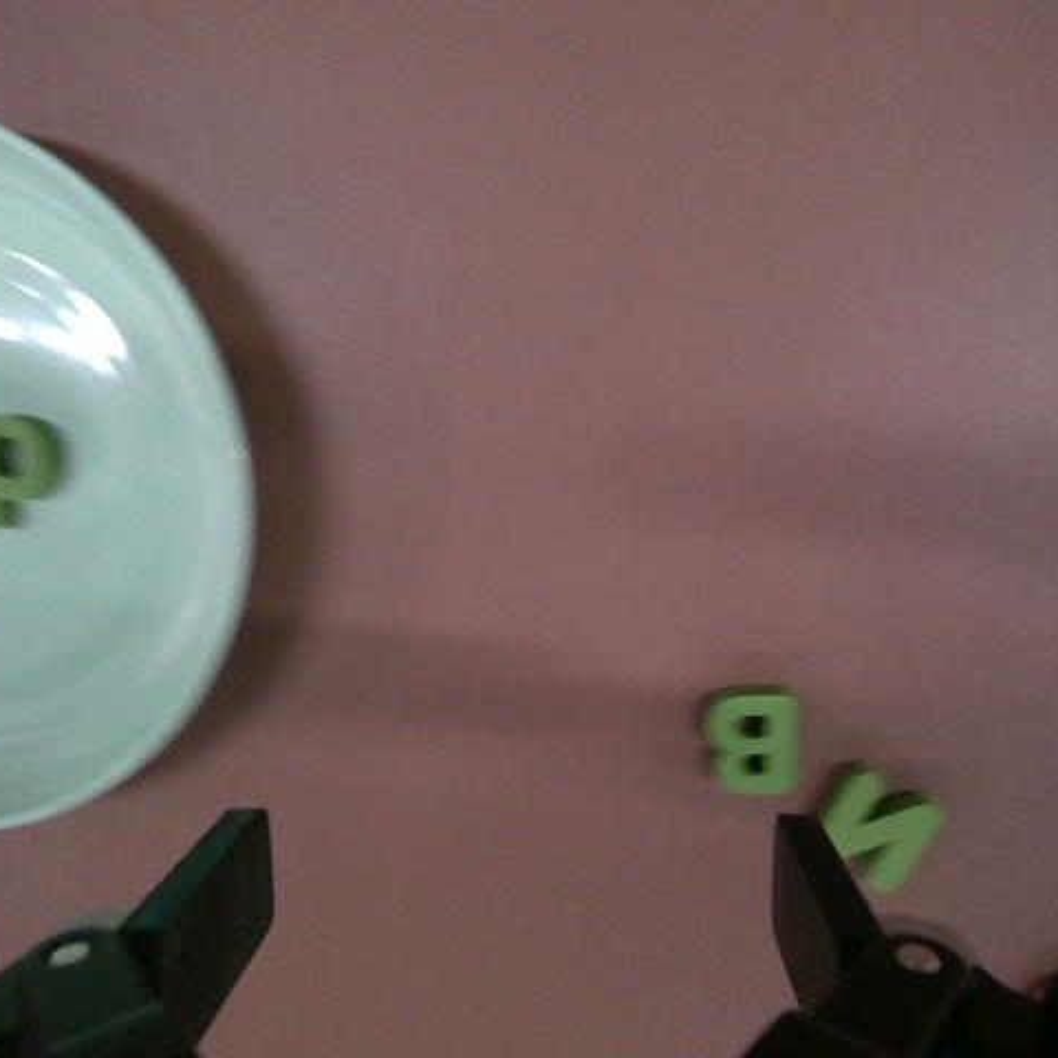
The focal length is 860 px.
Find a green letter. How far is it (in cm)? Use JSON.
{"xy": [12, 450], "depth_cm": 24.2}
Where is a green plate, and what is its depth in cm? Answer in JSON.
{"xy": [42, 649], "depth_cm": 25.4}
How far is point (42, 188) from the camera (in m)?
0.220
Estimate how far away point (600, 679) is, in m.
0.256
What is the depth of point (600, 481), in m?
0.245
